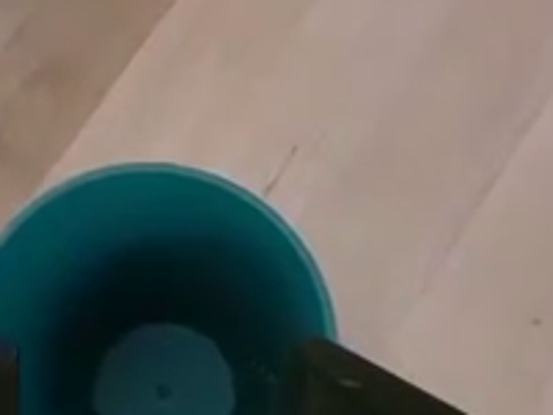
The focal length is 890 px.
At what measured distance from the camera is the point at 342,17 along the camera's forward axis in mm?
369

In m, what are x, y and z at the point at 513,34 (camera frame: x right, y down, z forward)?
(0.086, -0.066, 0.372)

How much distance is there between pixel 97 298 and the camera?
0.894ft

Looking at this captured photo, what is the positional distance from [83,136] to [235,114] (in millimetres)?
59

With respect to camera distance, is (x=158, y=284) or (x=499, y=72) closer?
(x=158, y=284)

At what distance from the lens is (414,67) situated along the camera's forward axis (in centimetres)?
36.5

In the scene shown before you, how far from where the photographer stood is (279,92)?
0.357m

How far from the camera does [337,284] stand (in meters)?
0.336

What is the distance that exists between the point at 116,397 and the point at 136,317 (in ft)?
0.098

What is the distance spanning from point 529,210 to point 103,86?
0.164 meters

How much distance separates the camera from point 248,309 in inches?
10.76

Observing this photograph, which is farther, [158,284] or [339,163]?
[339,163]

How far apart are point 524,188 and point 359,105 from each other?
0.065 meters

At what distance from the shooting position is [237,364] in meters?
0.308

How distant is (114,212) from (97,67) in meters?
0.142

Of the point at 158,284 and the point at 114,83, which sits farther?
the point at 114,83

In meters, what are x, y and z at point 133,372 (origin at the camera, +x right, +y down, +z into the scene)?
(-0.051, 0.059, 0.314)

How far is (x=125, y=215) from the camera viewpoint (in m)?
0.232

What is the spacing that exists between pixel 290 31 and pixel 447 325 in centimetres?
12.7

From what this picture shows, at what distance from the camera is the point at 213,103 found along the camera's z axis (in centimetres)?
35.3

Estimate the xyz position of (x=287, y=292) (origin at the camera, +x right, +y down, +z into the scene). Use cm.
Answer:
(0.2, 2.2, 23.3)
